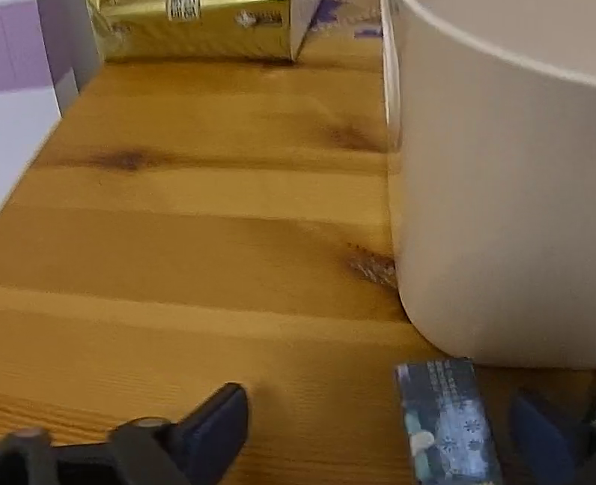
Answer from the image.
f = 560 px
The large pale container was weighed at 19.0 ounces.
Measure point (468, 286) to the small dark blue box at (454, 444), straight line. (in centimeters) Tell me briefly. Around 4.4 cm.
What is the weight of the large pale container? The large pale container weighs 19.0 ounces.
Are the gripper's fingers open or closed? The gripper's fingers are open.
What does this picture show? A wooden surface holds a large pale container, a small dark patterned box near the gripper's fingers, and a shiny gold package at the back.
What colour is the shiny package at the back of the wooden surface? Gold
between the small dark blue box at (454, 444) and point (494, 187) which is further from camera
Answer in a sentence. The small dark blue box at (454, 444) is deeper.
